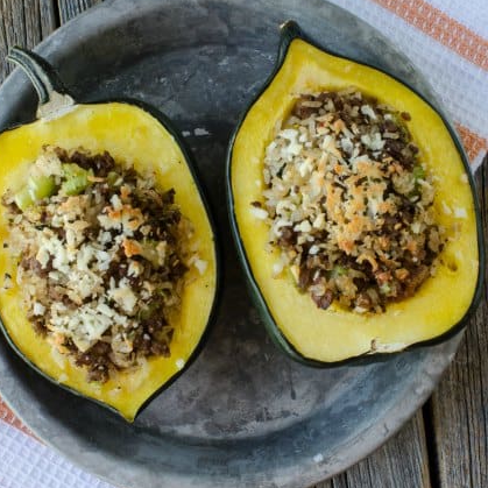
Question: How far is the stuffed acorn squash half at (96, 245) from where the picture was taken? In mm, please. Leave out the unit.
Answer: 499

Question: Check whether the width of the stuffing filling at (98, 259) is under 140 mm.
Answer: yes

